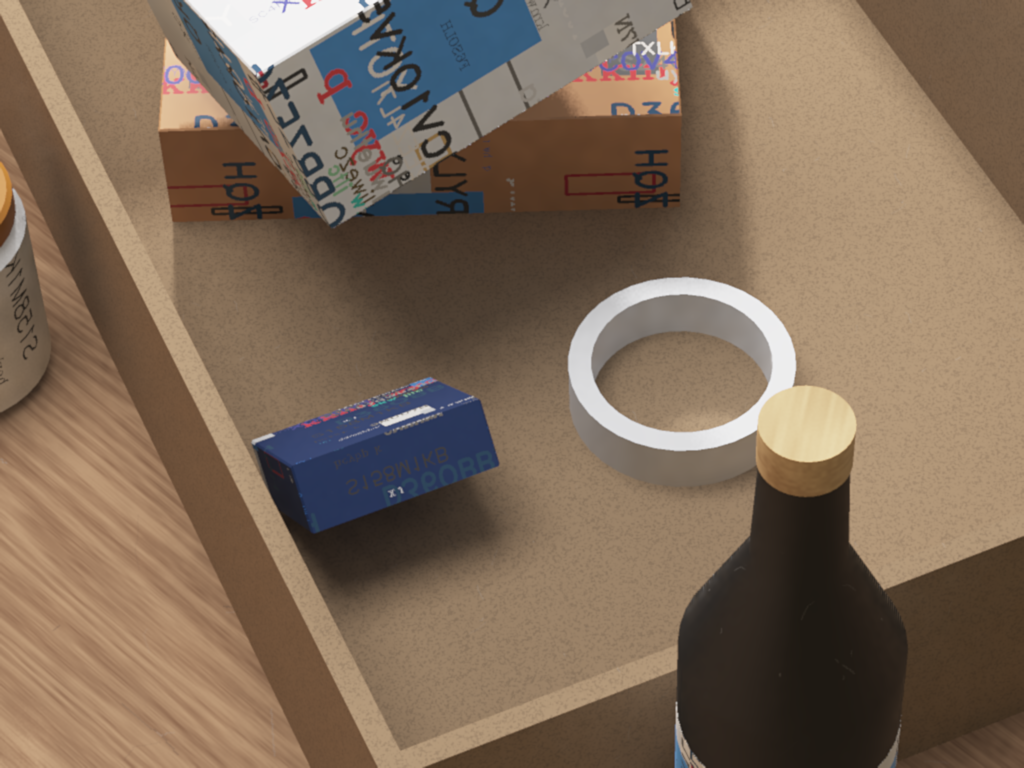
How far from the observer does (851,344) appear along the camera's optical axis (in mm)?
1422

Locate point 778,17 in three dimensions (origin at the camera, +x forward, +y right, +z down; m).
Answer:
(1.553, 0.124, -0.171)

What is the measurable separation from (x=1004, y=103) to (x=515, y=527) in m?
0.29

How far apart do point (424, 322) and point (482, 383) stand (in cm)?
4.3

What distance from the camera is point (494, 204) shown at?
4.830 ft

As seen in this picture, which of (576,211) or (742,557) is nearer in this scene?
(742,557)

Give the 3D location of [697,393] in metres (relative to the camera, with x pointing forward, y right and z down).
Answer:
(1.407, 0.079, 0.004)

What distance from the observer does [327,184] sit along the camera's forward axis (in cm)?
130.0

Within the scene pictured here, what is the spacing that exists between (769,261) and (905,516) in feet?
0.49

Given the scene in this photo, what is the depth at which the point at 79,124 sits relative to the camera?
1355mm

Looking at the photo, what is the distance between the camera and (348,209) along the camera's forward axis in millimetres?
1310

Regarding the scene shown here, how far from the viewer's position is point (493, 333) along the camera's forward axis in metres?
1.43

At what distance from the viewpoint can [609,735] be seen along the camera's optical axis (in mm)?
1186

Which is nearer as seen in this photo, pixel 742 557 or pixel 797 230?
pixel 742 557

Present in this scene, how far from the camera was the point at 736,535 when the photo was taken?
1.36 m

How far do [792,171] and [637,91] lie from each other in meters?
0.09

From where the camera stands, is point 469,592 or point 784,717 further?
point 469,592

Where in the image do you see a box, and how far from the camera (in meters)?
(375, 453), 1.310 meters
